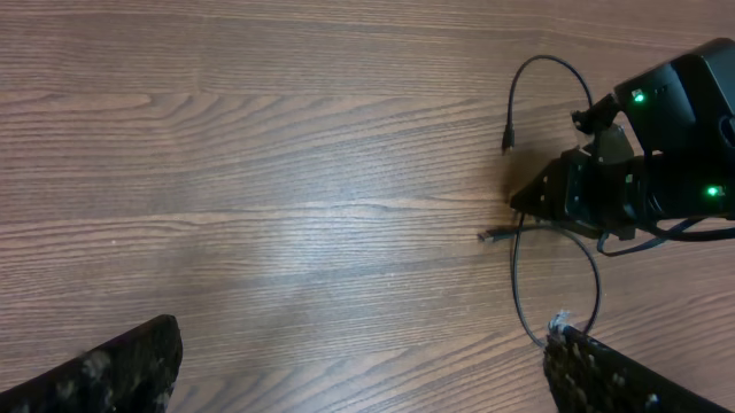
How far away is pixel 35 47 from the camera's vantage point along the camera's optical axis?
35.4 cm

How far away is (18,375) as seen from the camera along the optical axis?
31.3cm

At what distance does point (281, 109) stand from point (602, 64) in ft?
1.50

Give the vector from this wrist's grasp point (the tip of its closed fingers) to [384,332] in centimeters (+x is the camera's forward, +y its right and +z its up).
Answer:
(30.0, 1.7, -9.9)

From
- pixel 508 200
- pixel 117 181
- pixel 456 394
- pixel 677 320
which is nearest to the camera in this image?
pixel 117 181

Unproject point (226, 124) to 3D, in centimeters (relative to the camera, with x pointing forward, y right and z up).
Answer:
(38.8, -14.8, 8.6)

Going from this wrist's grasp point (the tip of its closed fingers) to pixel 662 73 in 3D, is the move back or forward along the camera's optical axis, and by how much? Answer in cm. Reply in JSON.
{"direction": "forward", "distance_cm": 16.7}

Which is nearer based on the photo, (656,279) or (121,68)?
(121,68)

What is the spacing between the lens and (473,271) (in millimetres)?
431

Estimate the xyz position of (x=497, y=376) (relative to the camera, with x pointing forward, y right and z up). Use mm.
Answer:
(420, 146, -192)

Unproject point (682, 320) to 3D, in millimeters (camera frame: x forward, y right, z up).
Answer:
(496, 422, -153)

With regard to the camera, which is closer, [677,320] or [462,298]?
[462,298]

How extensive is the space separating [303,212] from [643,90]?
1.022 ft

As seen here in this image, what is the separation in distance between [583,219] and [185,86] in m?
0.42

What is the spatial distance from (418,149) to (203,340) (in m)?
0.30

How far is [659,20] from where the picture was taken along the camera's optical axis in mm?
573

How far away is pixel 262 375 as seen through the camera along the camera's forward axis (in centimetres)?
36.0

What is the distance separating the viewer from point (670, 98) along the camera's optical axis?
26.4 centimetres

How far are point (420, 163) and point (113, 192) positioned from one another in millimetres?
317

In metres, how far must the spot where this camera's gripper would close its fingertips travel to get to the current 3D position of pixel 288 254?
0.30

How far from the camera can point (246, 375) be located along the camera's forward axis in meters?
0.36

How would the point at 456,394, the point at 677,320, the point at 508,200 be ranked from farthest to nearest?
the point at 677,320, the point at 508,200, the point at 456,394

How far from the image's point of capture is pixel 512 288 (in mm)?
441

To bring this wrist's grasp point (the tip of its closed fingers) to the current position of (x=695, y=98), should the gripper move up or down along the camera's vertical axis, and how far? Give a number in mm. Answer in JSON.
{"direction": "up", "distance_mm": 109}

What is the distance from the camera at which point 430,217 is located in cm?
42.8

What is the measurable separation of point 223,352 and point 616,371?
355 millimetres

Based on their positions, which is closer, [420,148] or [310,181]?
[310,181]
